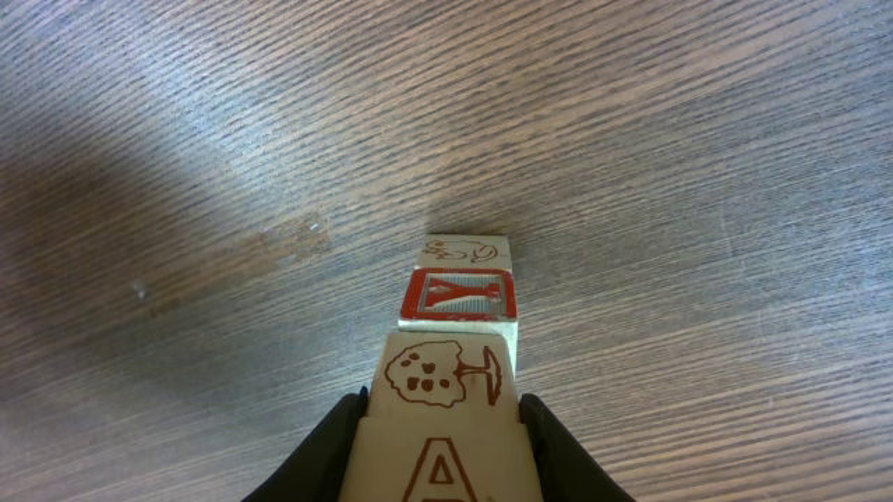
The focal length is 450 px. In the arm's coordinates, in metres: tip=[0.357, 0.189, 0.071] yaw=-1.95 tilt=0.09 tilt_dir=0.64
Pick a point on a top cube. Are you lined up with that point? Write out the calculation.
Top cube: pixel (451, 251)
Going straight down, the gripper lands at: (459, 262)
Gap right in the picture ≈ -0.002 m
Gap up in the picture ≈ 0.011 m
Picture right, in the arm's axes = (cos(yaw), sin(yaw)) = (cos(-1.95), sin(-1.95)) = (-0.370, -0.929)
Picture up, in the arm's axes = (-sin(yaw), cos(yaw)) = (0.929, -0.370)
Move = gap right · picture right + gap up · picture up = -0.002 · (-0.370, -0.929) + 0.011 · (0.929, -0.370) = (0.011, -0.002) m
Target = tip + move = (0.357, 0.189) + (0.011, -0.002) = (0.368, 0.187) m
Length of the move = √(0.011² + (-0.002)²) = 0.011 m
Lined up (within 0.02 m)? 0.011 < 0.02, so yes
